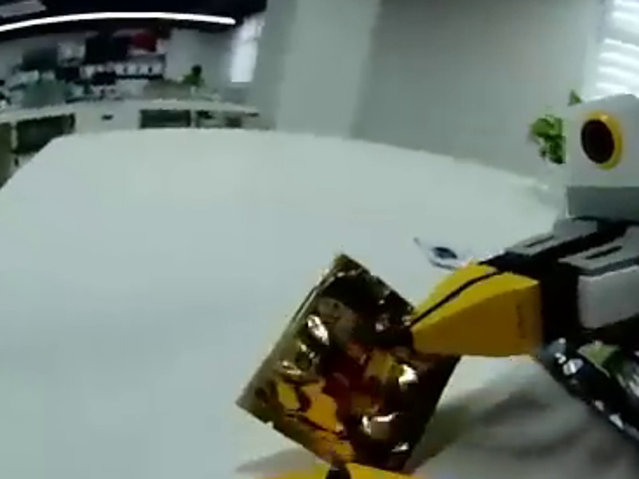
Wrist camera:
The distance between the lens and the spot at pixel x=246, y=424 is thirteen centimetres.
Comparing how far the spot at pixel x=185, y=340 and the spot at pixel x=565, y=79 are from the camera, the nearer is the spot at pixel x=185, y=340.
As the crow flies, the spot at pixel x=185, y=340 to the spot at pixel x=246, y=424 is six centimetres.
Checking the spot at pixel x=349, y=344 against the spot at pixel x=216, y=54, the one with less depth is the spot at pixel x=349, y=344.
